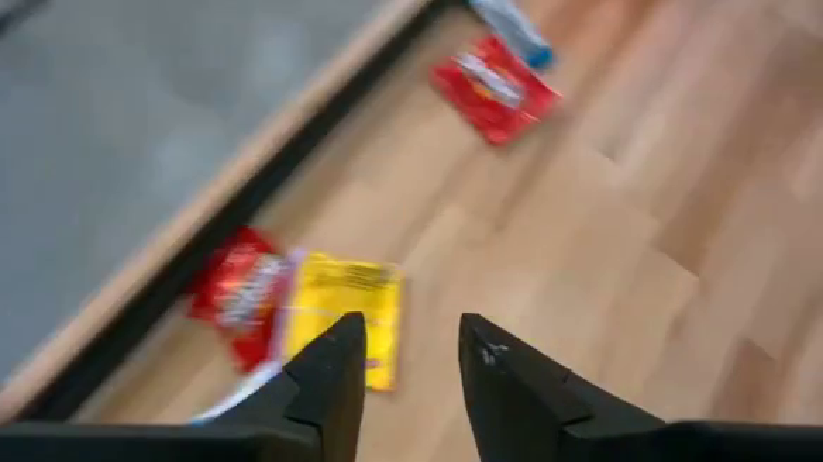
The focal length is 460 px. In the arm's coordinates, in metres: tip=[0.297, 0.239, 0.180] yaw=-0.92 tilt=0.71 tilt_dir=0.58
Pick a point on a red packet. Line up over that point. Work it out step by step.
Red packet: pixel (486, 82)
Where the gripper would land: (376, 392)
Offset right in the image ≈ 0.087 m
Offset up in the image ≈ 0.233 m
Image right, in the arm's axes = (cos(yaw), sin(yaw)) = (cos(-0.92), sin(-0.92)) = (0.606, -0.796)
Image up, in the arm's axes = (-sin(yaw), cos(yaw)) = (0.796, 0.606)
Move = offset right × image right + offset up × image up = 0.087 × (0.606, -0.796) + 0.233 × (0.796, 0.606) = (0.238, 0.072) m
New position = tip + move = (0.297, 0.239) + (0.238, 0.072) = (0.535, 0.311) m
Distance to move = √(0.238² + 0.072²) = 0.249 m
Lined up already (within 0.02 m)? 0.249 ≥ 0.02, so no
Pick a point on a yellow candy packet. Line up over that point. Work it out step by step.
Yellow candy packet: pixel (338, 288)
Where the gripper would land: (376, 392)
Offset right in the image ≈ -0.025 m
Offset up in the image ≈ 0.063 m
Image right, in the arm's axes = (cos(yaw), sin(yaw)) = (cos(-0.92), sin(-0.92)) = (0.606, -0.796)
Image up, in the arm's axes = (-sin(yaw), cos(yaw)) = (0.796, 0.606)
Move = offset right × image right + offset up × image up = -0.025 × (0.606, -0.796) + 0.063 × (0.796, 0.606) = (0.035, 0.058) m
New position = tip + move = (0.297, 0.239) + (0.035, 0.058) = (0.332, 0.297) m
Distance to move = √(0.035² + 0.058²) = 0.068 m
Lined up already (within 0.02 m)? 0.068 ≥ 0.02, so no
